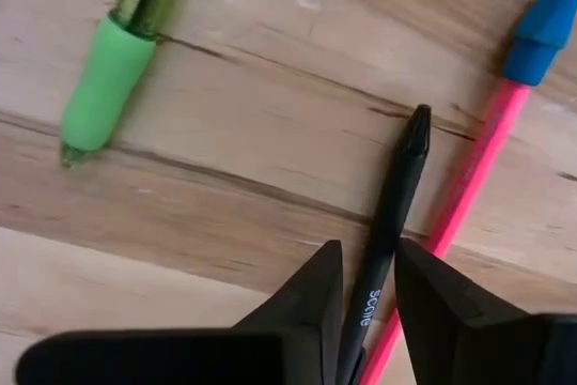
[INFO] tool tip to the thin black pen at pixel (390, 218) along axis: 0.6 centimeters.
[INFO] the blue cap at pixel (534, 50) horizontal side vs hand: Right.
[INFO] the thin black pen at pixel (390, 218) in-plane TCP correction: Right: 0.8 centimeters; up: 0.9 centimeters.
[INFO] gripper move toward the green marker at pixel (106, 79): Left: 6.6 centimeters; up: 5.2 centimeters; back: 0.8 centimeters.
